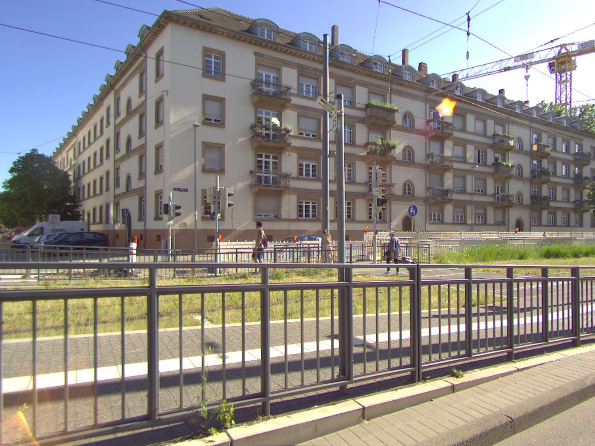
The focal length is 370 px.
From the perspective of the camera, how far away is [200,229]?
81.8ft

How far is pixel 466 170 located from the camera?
39.7 metres

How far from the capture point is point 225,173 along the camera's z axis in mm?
25901

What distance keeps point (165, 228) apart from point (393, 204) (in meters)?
20.5

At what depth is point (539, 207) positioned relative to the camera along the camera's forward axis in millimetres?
47299

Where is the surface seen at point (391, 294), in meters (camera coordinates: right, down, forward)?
(2.17, 1.58, 8.48)

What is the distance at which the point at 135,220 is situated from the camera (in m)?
29.3

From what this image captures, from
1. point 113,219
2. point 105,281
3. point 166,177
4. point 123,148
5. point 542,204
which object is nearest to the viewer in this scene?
point 105,281

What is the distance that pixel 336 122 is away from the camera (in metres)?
2.77

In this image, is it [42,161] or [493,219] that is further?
[42,161]

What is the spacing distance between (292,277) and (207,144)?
55.4 feet

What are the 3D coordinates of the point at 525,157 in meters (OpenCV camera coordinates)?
(28.13, -7.72, 45.64)

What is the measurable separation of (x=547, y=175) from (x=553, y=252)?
105ft

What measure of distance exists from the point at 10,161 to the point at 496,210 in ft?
197

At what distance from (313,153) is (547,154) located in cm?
3650

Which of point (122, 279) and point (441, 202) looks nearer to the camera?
point (122, 279)

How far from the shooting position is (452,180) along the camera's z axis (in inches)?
1528

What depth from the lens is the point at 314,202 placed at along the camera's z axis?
30.0 metres

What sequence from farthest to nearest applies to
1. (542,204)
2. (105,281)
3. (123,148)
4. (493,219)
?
(542,204)
(493,219)
(123,148)
(105,281)

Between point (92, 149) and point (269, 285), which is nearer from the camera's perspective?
point (269, 285)

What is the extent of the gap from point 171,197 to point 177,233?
2.31m

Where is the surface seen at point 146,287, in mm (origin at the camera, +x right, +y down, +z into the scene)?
(-3798, 1567, 9129)

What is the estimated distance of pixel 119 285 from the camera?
9.48m
